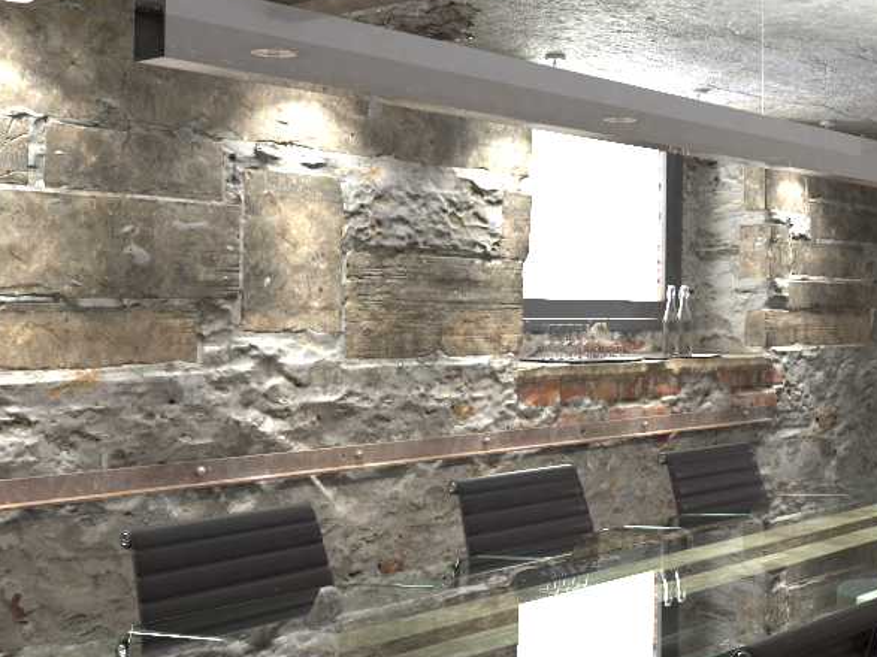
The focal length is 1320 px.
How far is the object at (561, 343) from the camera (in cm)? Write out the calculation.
Edges: (538, 350), (589, 350)
Physical span: about 19.7 cm
Span in the image = 589 - 538 = 51 px
Depth = focal length * physical span / span in the image = 1320 * 19.7 / 51 = 509.9 cm
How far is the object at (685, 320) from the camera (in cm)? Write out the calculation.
Edges: (685, 284), (686, 357)
Physical span: about 30.7 cm
Span in the image = sqrt((686 - 685)^2 + (357 - 284)^2) = 73 px
Depth = focal length * physical span / span in the image = 1320 * 30.7 / 73 = 555.1 cm
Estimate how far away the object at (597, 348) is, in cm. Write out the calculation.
Edges: (576, 354), (624, 354)
Physical span: about 19.0 cm
Span in the image = 624 - 576 = 48 px
Depth = focal length * physical span / span in the image = 1320 * 19.0 / 48 = 522.5 cm
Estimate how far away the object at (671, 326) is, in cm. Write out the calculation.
Edges: (670, 285), (670, 357)
Physical span: about 30.0 cm
Span in the image = 357 - 285 = 72 px
Depth = focal length * physical span / span in the image = 1320 * 30.0 / 72 = 550.0 cm
